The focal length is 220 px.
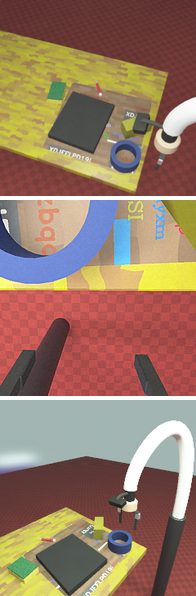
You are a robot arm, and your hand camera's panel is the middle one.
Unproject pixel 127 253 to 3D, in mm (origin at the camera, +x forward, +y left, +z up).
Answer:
(184, -25, 38)

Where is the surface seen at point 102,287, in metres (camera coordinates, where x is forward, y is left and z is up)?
(0.191, -0.004, 0.010)

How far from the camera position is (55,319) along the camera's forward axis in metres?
1.033

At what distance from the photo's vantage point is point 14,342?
1.059 meters

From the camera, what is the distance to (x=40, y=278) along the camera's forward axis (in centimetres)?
14.0

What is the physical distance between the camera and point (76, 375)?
110.3 centimetres

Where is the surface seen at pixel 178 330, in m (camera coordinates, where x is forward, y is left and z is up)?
(1.051, -0.386, -0.157)

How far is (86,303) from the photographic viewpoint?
3.335ft

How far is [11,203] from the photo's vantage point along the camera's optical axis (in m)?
0.174

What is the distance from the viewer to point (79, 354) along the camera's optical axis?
3.532ft

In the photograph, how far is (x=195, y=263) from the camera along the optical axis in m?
0.187

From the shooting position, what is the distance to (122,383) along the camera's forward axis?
111.5 centimetres
